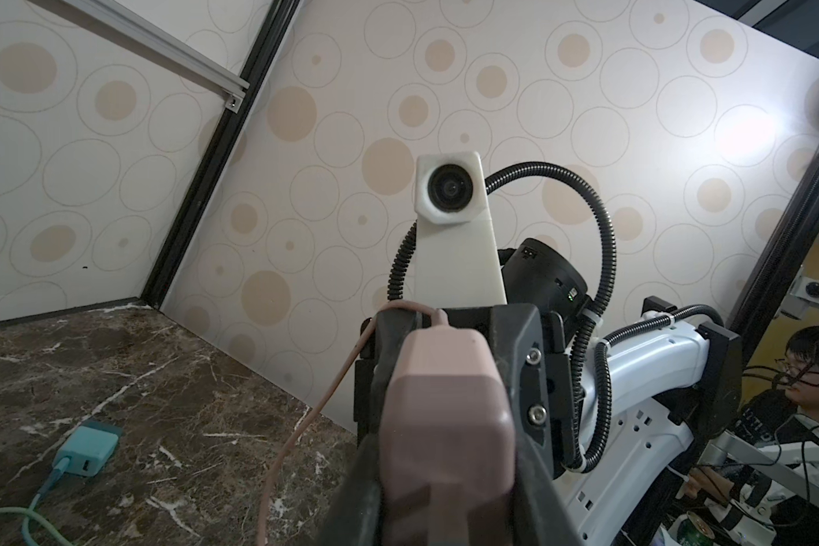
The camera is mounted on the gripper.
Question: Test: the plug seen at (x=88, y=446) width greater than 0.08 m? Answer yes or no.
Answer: No.

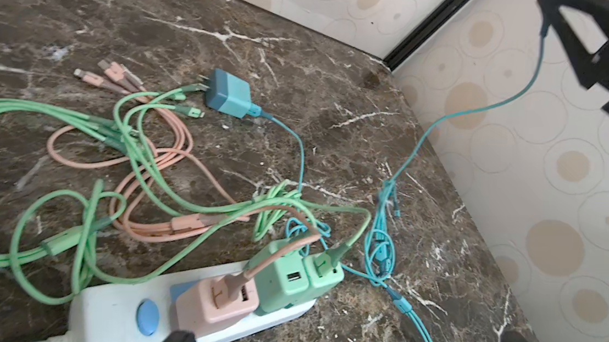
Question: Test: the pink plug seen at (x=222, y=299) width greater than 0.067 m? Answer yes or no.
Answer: No.

